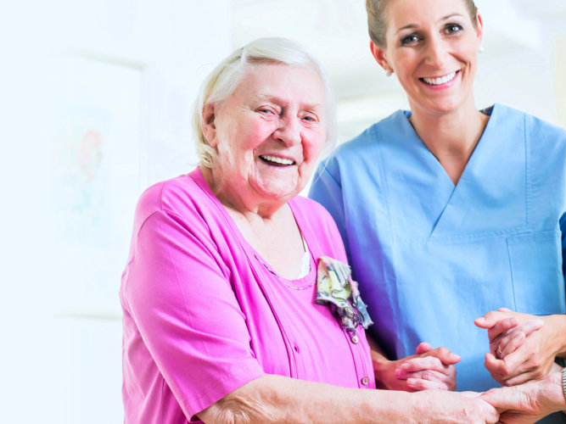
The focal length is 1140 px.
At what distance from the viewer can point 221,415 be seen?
1.44 metres

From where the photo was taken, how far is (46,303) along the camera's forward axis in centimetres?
301

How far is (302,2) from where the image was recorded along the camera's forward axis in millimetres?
4056

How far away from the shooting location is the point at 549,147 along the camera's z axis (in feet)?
6.11

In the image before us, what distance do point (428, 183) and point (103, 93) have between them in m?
1.42

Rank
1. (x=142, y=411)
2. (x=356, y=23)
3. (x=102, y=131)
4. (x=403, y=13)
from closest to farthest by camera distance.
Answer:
(x=142, y=411) < (x=403, y=13) < (x=102, y=131) < (x=356, y=23)

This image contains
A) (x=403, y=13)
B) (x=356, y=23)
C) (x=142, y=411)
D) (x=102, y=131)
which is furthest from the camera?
(x=356, y=23)

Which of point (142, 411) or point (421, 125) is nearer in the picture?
point (142, 411)

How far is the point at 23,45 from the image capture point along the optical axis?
3.01m

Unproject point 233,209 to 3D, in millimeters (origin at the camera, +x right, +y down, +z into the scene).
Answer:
(-70, -4, 1611)

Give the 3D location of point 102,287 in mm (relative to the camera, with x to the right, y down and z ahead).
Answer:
(-486, 201, 3063)

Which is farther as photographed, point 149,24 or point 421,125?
point 149,24

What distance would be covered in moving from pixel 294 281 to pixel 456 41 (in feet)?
1.62

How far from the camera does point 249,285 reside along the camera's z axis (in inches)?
59.5

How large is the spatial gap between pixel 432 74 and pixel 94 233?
1482mm

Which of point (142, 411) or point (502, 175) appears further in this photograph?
point (502, 175)

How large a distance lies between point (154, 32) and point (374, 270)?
1.54 m

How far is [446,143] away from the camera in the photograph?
75.2 inches

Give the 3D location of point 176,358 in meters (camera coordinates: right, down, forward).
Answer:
(-0.14, 0.18, 1.44)

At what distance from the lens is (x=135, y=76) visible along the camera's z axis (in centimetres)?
311

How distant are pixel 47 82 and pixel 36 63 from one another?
7cm

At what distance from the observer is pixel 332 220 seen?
1851mm

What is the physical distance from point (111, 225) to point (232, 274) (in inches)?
64.5
